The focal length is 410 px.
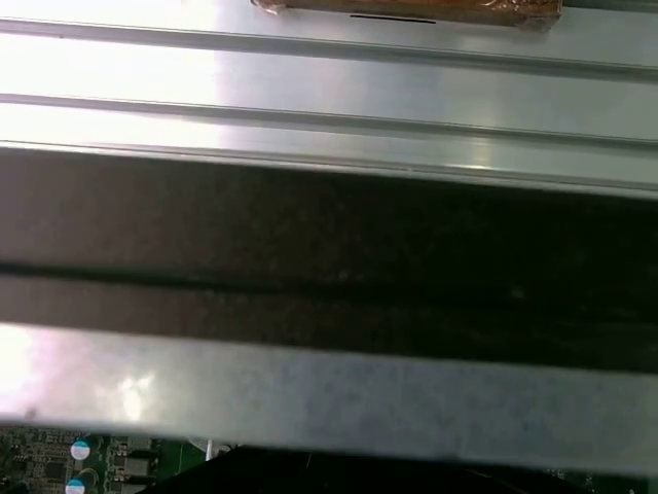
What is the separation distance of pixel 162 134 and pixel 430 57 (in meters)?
0.145

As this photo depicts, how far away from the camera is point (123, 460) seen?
167 mm

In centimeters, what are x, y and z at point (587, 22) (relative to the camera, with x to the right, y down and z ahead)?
(13.7, -12.0, 21.1)

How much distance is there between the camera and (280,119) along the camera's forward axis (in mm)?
211

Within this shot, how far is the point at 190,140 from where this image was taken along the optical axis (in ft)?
0.691

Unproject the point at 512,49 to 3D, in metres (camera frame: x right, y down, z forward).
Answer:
(0.097, -0.105, 0.211)

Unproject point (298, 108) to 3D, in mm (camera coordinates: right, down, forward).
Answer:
(-15, -74, 210)

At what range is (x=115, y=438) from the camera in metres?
0.169

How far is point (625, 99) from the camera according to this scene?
211 mm

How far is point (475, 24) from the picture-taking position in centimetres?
21.1

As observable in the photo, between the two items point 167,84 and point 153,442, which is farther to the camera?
point 167,84

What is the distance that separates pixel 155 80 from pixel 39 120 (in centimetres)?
6.5

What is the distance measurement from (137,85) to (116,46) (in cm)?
2.4

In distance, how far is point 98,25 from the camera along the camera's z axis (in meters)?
0.210

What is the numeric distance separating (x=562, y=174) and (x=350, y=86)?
4.74 inches

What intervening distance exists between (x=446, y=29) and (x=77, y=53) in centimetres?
19.3

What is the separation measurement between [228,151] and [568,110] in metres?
0.178

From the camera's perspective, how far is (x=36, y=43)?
8.28 inches

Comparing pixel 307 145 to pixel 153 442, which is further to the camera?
pixel 307 145

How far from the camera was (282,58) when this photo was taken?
0.211 m

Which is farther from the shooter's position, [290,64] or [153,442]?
[290,64]
